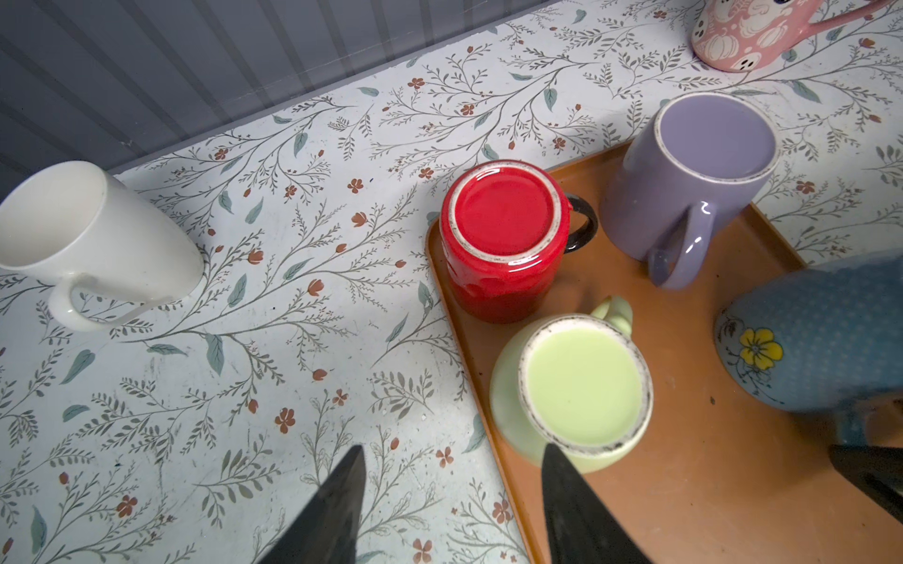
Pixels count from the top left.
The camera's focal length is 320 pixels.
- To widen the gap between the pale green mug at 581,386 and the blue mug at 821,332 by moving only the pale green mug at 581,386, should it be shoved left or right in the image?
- Left
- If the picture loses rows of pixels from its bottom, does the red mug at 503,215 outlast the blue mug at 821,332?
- Yes
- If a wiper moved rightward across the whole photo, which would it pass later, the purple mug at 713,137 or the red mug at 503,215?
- The purple mug
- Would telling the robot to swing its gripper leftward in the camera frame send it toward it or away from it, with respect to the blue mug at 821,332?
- Away from it
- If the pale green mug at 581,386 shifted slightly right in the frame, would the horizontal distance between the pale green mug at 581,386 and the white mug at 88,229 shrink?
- No
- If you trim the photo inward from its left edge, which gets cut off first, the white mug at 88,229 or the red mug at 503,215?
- The white mug
